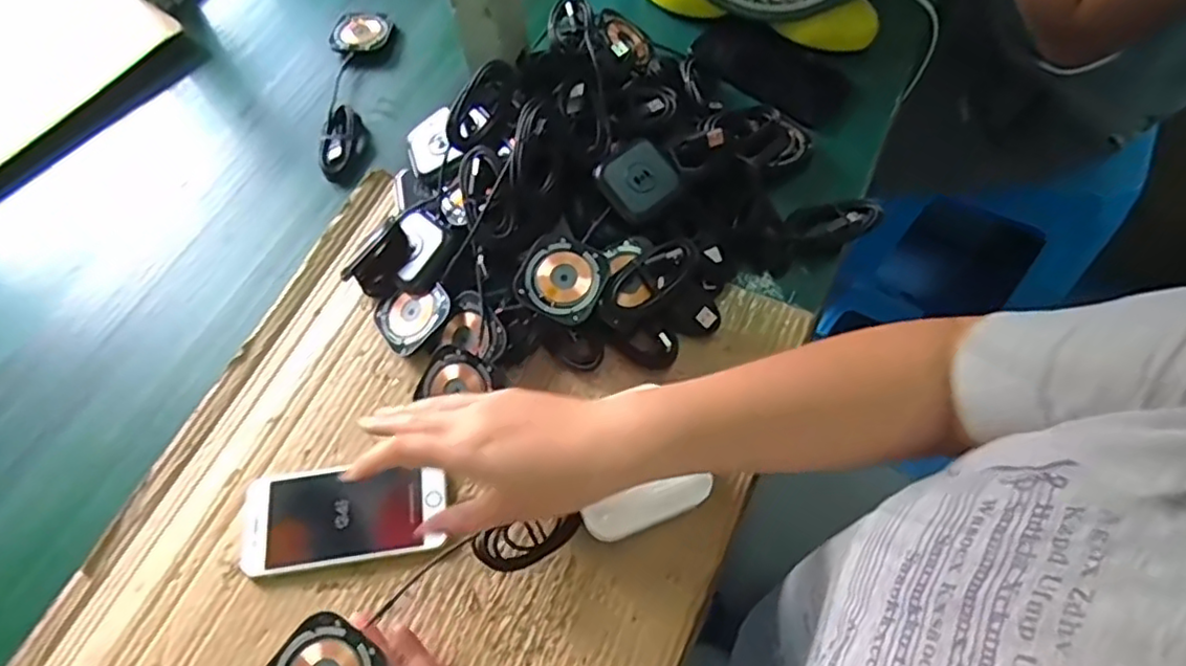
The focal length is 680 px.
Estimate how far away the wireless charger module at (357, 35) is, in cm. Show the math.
Edge pixels: (330, 34), (393, 30)
Actual size across the line of sight ≈ 6.4 cm
Apparent size = √((393 − 330)² + (34 − 30)²) = 63 px
Distance from the camera = focal length × actual size ÷ apparent size = 680 × 6.4 ÷ 63 = 69.1 cm
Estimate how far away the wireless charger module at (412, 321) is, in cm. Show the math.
Edge pixels: (383, 338), (446, 292)
Actual size across the line of sight ≈ 6.0 cm
Apparent size = √((446 − 383)² + (338 − 292)²) = 78 px
Distance from the camera = focal length × actual size ÷ apparent size = 680 × 6.0 ÷ 78 = 52.3 cm
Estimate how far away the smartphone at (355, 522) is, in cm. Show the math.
Edge pixels: (241, 530), (447, 502)
Actual size across the line of sight ≈ 14.1 cm
Apparent size = √((447 − 241)² + (530 − 502)²) = 208 px
Distance from the camera = focal length × actual size ÷ apparent size = 680 × 14.1 ÷ 208 = 46.1 cm
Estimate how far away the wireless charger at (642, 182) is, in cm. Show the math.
Edge pixels: (617, 155), (660, 214)
Actual size across the line of sight ≈ 5.4 cm
Apparent size = √((660 − 617)² + (214 − 155)²) = 73 px
Distance from the camera = focal length × actual size ÷ apparent size = 680 × 5.4 ÷ 73 = 50.3 cm
